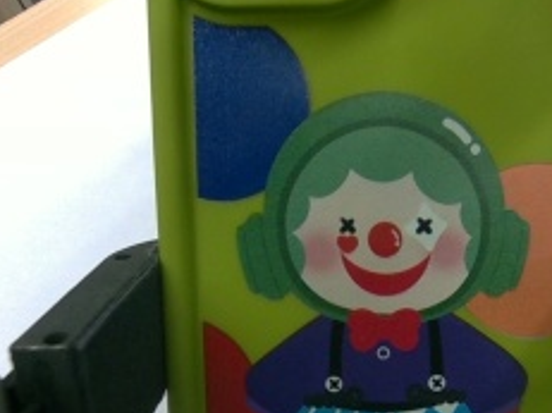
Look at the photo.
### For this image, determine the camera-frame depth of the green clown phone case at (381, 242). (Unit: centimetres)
7.9

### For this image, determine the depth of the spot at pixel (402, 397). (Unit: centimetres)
8.1

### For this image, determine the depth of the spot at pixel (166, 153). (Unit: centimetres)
8.1

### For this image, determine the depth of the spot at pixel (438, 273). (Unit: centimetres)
7.8

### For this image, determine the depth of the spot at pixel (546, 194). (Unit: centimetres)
7.6

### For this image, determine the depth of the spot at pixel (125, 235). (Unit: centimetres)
26.6

